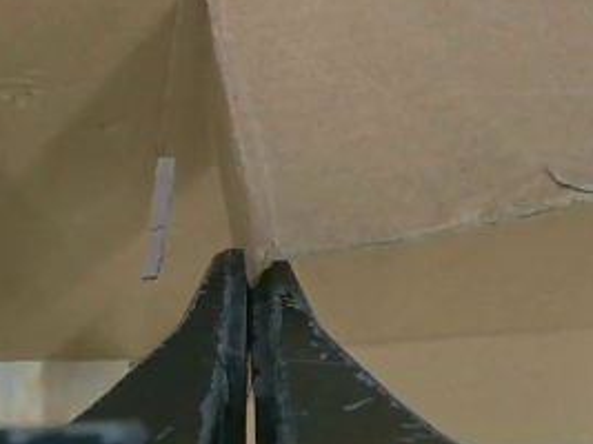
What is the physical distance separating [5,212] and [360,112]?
0.114m

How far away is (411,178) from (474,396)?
20.3 centimetres

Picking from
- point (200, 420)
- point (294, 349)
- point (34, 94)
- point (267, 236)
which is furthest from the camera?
point (34, 94)

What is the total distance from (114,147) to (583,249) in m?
0.164

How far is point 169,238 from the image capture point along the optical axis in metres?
0.239

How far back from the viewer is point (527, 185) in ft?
0.476

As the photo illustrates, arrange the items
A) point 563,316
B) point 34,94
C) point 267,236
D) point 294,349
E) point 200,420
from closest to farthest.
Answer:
1. point 200,420
2. point 294,349
3. point 267,236
4. point 34,94
5. point 563,316

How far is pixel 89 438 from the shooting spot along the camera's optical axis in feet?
0.114

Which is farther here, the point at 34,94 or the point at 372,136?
the point at 34,94

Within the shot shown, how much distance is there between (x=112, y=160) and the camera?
208 millimetres

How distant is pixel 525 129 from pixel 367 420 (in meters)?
0.084

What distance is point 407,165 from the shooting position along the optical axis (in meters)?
0.143

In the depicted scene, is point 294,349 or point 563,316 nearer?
point 294,349

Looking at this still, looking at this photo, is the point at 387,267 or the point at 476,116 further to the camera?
the point at 387,267

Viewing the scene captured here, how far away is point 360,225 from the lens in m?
0.135

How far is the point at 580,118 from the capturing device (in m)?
0.156

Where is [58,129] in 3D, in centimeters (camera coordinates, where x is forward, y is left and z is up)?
(19.7, 5.5, 2.1)

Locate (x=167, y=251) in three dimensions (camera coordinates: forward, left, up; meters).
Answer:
(0.244, 0.036, -0.008)

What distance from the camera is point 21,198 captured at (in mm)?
217

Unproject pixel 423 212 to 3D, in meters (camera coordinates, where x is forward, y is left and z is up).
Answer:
(0.138, -0.020, 0.002)

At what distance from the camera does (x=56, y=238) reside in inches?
9.23

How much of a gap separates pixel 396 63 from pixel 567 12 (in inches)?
1.62

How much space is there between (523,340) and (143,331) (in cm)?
14.8
